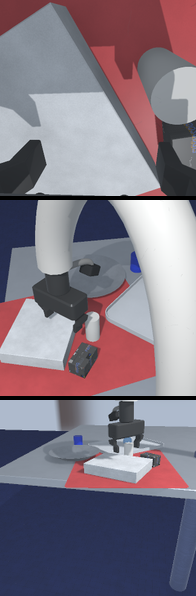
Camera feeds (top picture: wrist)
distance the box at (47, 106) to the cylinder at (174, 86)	0.096 metres
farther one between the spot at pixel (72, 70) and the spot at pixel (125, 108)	the spot at pixel (125, 108)
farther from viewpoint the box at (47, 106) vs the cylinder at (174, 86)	the box
